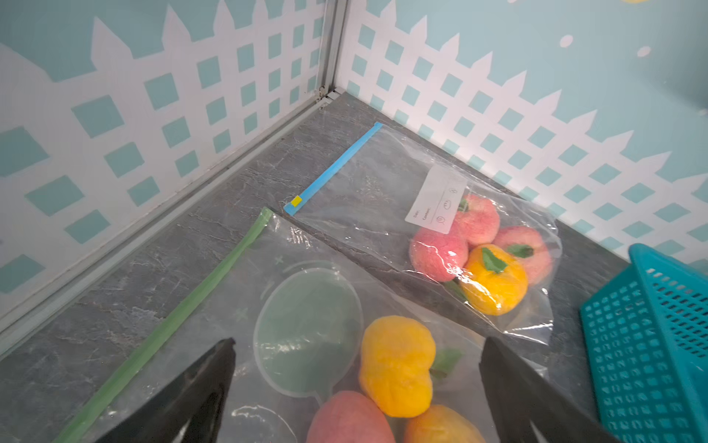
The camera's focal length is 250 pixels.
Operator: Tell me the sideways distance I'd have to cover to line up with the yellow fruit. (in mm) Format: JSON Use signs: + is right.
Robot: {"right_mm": 33}
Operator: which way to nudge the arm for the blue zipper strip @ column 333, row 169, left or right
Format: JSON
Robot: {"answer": "left"}
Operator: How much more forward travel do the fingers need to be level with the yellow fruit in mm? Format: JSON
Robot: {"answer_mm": 69}
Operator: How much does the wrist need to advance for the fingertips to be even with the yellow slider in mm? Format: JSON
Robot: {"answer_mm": 235}
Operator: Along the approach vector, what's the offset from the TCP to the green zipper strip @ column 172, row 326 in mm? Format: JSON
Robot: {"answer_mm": 93}
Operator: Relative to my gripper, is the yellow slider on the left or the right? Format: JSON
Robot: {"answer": "left"}
